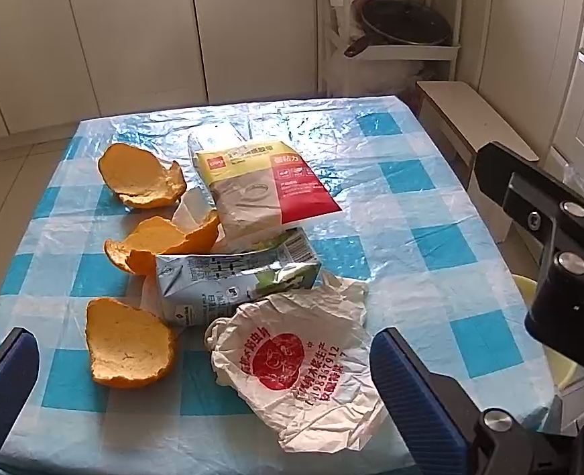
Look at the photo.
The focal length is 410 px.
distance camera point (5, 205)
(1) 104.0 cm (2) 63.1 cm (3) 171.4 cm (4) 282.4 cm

1

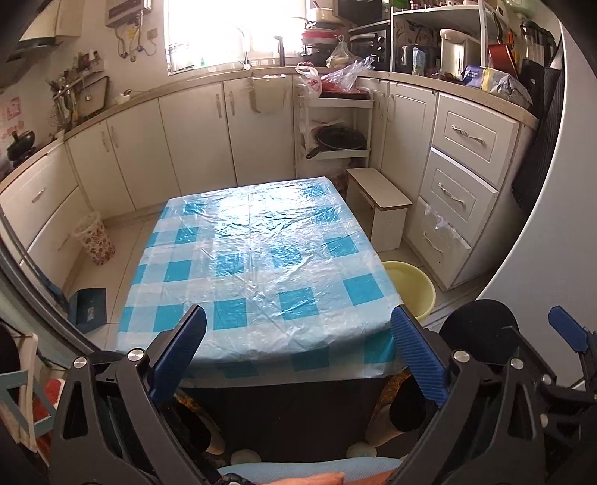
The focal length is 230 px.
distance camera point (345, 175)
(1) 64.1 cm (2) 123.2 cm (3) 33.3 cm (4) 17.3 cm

2

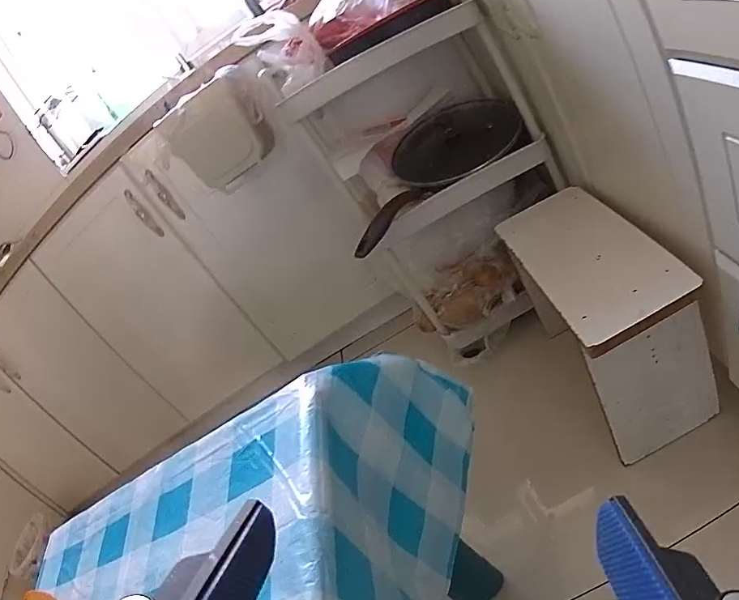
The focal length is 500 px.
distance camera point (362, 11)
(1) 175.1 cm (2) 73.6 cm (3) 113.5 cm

2

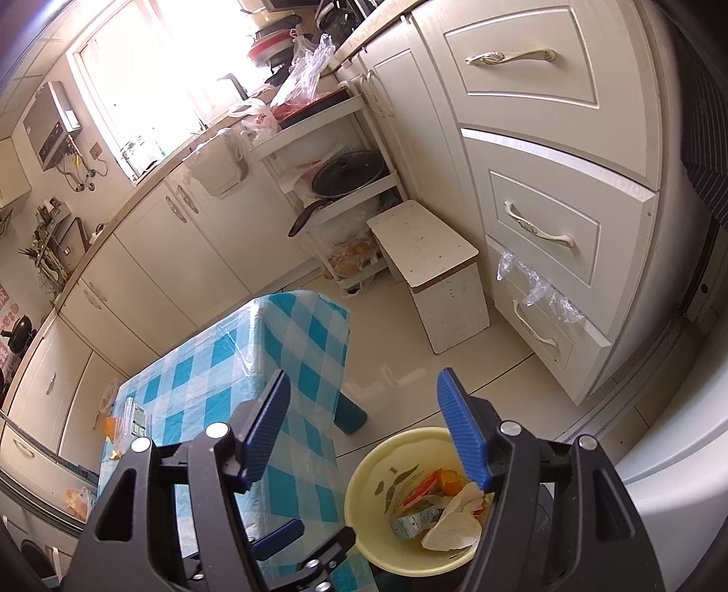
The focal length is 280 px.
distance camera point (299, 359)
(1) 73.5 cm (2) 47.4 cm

2

